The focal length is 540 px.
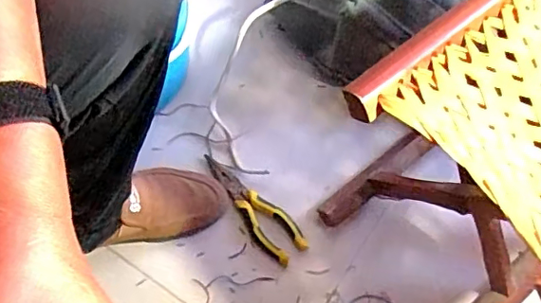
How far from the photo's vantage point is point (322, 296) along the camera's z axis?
0.677 metres

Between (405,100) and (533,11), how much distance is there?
0.540 feet

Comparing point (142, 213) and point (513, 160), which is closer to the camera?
point (513, 160)

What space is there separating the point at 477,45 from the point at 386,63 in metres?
0.089

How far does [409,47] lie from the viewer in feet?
1.584

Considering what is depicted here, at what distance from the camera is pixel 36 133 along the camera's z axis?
0.819 ft

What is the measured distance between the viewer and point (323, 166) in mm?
754

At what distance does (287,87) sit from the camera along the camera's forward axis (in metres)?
0.843

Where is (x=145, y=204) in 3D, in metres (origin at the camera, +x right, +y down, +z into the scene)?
(-0.158, 0.067, 0.681)

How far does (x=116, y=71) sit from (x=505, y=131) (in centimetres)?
32.5

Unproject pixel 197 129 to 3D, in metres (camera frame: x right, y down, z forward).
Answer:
(-0.107, -0.033, 0.791)

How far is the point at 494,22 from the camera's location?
501 millimetres

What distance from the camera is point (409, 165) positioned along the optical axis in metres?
0.731

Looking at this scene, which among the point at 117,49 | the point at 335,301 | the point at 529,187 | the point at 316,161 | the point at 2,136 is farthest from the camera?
the point at 316,161

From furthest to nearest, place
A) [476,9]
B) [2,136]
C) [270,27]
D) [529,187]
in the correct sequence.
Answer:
[270,27] → [476,9] → [529,187] → [2,136]

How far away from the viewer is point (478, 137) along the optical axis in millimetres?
460

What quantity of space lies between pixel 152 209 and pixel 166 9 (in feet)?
1.180

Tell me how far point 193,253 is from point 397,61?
0.379 m

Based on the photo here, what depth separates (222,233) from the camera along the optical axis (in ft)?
2.347

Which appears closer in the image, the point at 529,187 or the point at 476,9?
the point at 529,187

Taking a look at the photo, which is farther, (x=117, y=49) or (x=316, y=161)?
(x=316, y=161)

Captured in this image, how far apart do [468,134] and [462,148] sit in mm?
14

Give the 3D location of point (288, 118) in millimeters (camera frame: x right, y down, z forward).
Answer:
(26, -48, 797)
